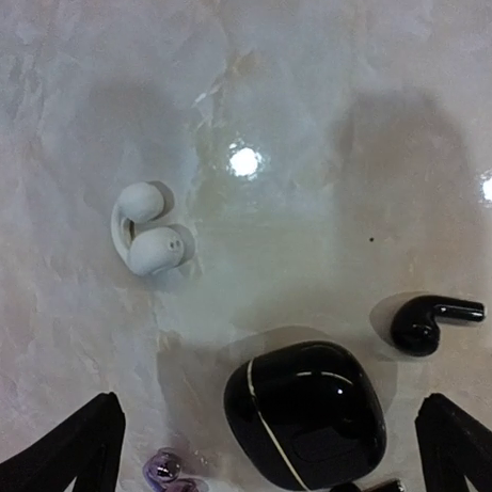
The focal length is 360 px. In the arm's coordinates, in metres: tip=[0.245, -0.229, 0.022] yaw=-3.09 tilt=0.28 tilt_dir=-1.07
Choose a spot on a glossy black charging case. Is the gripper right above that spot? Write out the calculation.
Glossy black charging case: at (303, 409)
Where the gripper would land: (269, 420)
Error right in the picture ~ 0.009 m
Error up in the picture ~ 0.005 m
Picture right, in the arm's axes = (cos(yaw), sin(yaw)) = (cos(-3.09), sin(-3.09)) = (-0.999, -0.052)
Picture up, in the arm's axes = (-sin(yaw), cos(yaw)) = (0.052, -0.999)
Move = error right * picture right + error up * picture up = 0.009 * (-0.999, -0.052) + 0.005 * (0.052, -0.999) = (-0.009, -0.005) m
Target = tip + move = (0.245, -0.229) + (-0.009, -0.005) = (0.236, -0.234) m
Distance to move = sqrt((-0.009)**2 + (-0.005)**2) = 0.010 m
Lined up (within 0.02 m)? 0.010 < 0.02, so yes
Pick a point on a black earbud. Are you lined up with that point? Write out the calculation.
Black earbud: at (414, 331)
Where the gripper would land: (269, 420)
Error right in the picture ~ 0.039 m
Error up in the picture ~ 0.024 m
Picture right, in the arm's axes = (cos(yaw), sin(yaw)) = (cos(-3.09), sin(-3.09)) = (-0.999, -0.052)
Picture up, in the arm's axes = (-sin(yaw), cos(yaw)) = (0.052, -0.999)
Move = error right * picture right + error up * picture up = 0.039 * (-0.999, -0.052) + 0.024 * (0.052, -0.999) = (-0.038, -0.026) m
Target = tip + move = (0.245, -0.229) + (-0.038, -0.026) = (0.207, -0.255) m
Distance to move = sqrt((-0.038)**2 + (-0.026)**2) = 0.046 m
Lined up (within 0.02 m)? 0.046 >= 0.02, so no
